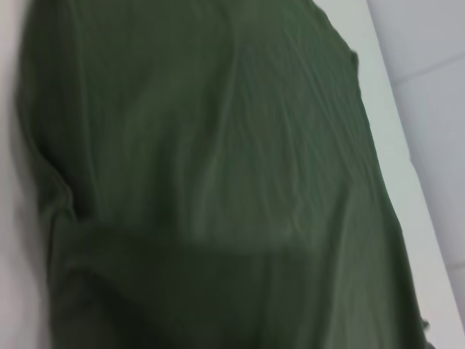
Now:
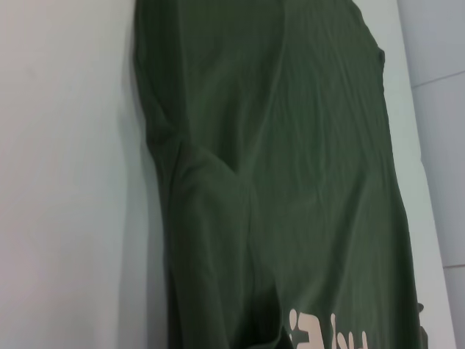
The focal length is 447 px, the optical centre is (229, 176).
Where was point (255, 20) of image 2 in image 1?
[196, 38]
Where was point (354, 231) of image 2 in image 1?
[341, 257]
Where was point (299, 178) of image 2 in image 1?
[268, 210]
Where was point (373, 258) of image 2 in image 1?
[368, 283]
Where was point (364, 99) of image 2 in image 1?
[339, 106]
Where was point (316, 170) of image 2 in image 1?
[289, 195]
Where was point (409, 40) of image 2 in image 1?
[383, 37]
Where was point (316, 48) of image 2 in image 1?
[276, 59]
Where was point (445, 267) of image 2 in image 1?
[449, 268]
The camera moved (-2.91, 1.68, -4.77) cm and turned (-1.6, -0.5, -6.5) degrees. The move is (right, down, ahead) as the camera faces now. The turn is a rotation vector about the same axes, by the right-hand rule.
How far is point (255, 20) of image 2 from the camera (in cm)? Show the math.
Same point in image 1: (196, 38)
Lens distortion: small
Corrected for the turn = (196, 38) rotated by (1.6, 0.5, 6.5) degrees = (216, 22)
Disparity in x = 216 − 255 = -39 px
Pixels from centre = 216 − 229 = -13 px
Depth = (focal length × move right − pixels from centre × move ahead) ÷ disparity = (447 × (-2.91) − (-13) × (-4.77)) ÷ (-39) = (-1300.77 − 62.01) ÷ (-39) = -1362.78 ÷ (-39) = 34.9 cm
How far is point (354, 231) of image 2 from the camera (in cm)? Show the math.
Same point in image 1: (341, 257)
Lens distortion: small
Corrected for the turn = (341, 257) rotated by (1.6, 0.5, 6.5) degrees = (335, 257)
Disparity in y = 257 − 231 = 26 px
Pixels from centre = 257 − 176 = 81 px
Depth = (focal length × move down − pixels from centre × move ahead) ÷ disparity = (447 × 1.68 − 81 × (-4.77)) ÷ 26 = (750.96 − (-386.37)) ÷ 26 = 1137.33 ÷ 26 = 43.7 cm
